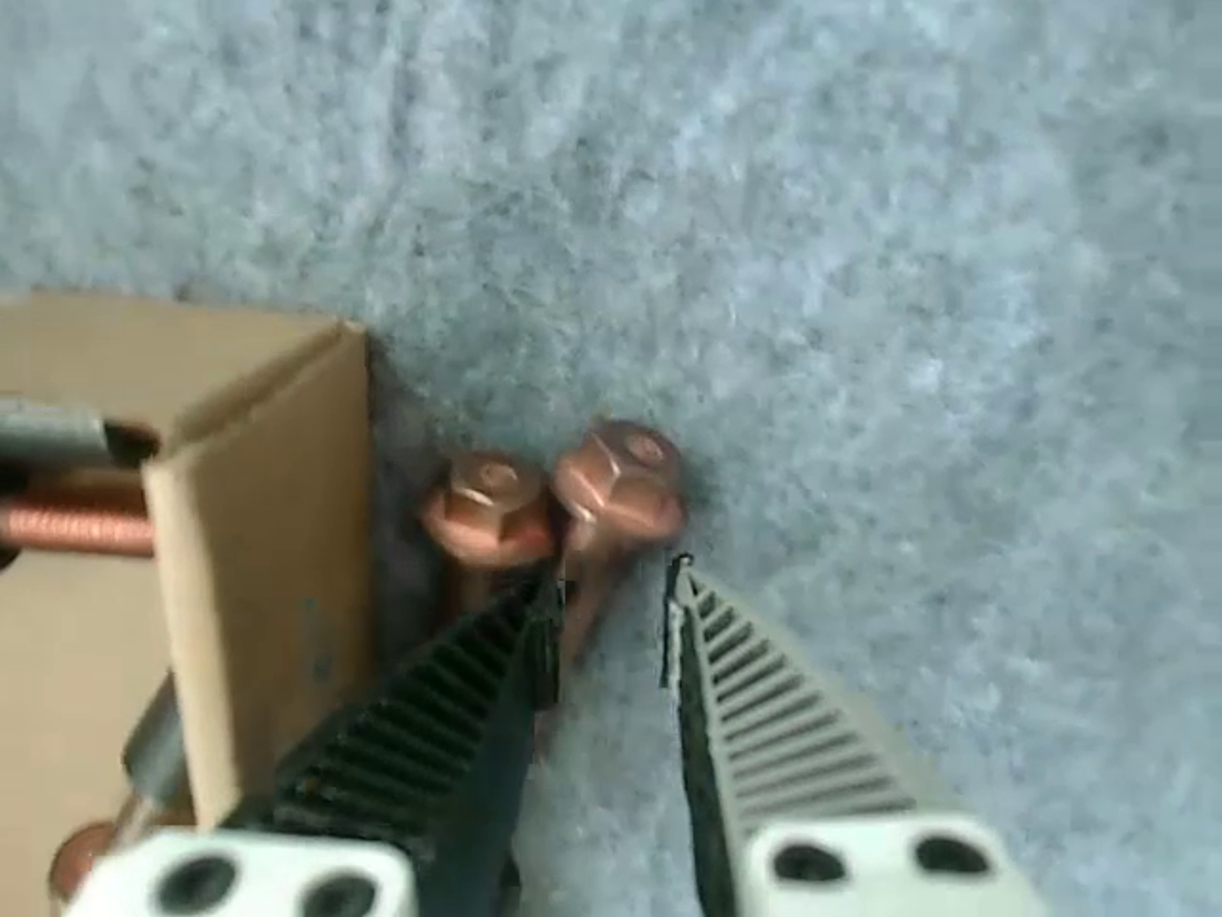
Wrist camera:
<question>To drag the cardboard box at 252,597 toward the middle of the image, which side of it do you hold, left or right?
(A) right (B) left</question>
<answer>(A) right</answer>
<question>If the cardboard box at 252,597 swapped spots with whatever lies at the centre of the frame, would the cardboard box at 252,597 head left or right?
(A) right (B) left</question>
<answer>(A) right</answer>
